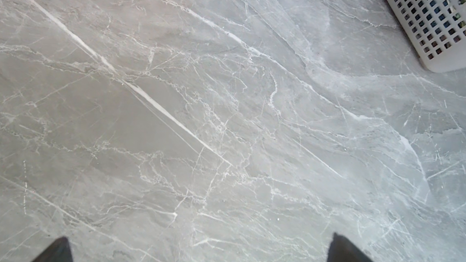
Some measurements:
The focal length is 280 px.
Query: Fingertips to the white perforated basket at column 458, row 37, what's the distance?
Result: 16.2 inches
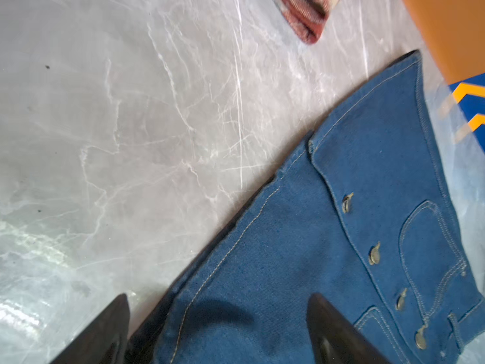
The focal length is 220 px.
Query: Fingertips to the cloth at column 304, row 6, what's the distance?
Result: 10.6 inches
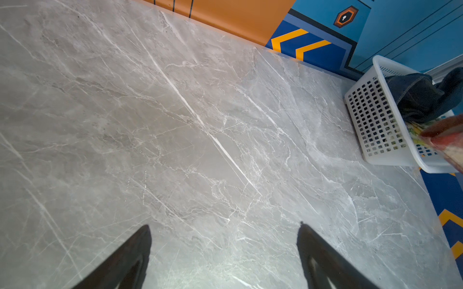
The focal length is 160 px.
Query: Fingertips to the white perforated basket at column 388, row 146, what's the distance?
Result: 17.6 inches
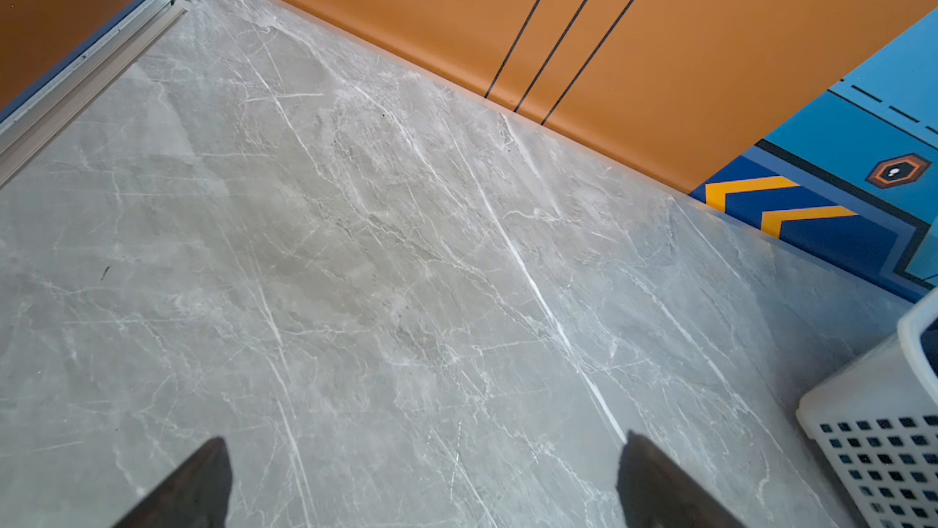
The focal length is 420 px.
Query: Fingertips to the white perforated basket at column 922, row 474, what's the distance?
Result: 16.2 inches
